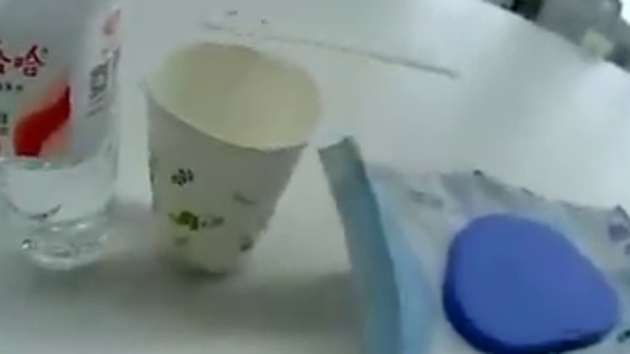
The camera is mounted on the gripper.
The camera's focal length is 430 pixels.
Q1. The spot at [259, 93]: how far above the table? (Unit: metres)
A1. Approx. 0.071 m

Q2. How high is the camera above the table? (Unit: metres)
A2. Approx. 0.161 m

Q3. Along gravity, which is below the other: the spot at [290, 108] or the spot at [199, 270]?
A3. The spot at [199, 270]

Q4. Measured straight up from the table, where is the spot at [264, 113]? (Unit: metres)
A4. Approx. 0.066 m

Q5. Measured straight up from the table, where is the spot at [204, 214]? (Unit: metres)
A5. Approx. 0.043 m

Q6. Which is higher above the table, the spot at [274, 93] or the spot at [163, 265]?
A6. The spot at [274, 93]

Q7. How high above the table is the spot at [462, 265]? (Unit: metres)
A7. Approx. 0.052 m

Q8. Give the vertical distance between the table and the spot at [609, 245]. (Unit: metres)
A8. Approx. 0.053 m

